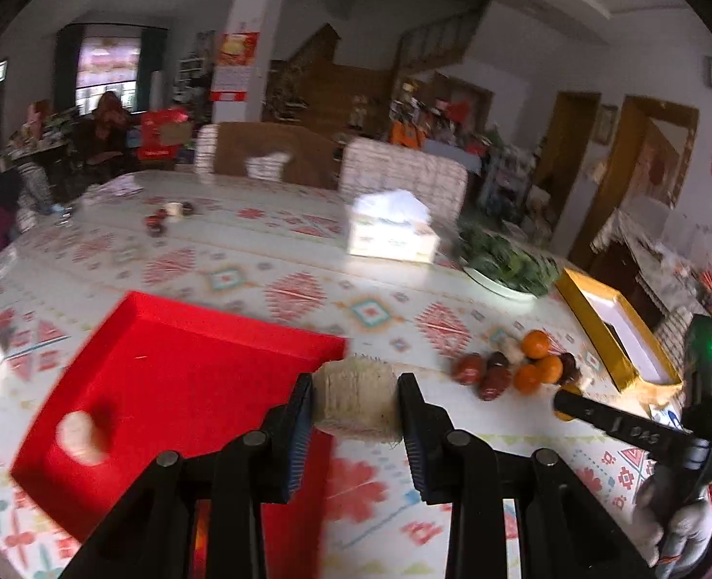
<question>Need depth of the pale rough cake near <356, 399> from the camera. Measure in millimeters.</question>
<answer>I'd say 100 mm.</answer>
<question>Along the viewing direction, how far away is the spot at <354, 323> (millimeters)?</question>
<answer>Looks like 330 mm.</answer>
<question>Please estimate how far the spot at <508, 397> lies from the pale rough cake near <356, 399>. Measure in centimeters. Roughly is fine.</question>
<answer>About 25 cm apart.</answer>
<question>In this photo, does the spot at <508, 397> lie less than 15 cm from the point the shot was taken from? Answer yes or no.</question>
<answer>no</answer>
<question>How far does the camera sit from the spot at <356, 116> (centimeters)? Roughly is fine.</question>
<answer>That's 309 cm.</answer>
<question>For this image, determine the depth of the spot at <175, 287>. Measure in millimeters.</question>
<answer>Close to 318 mm.</answer>
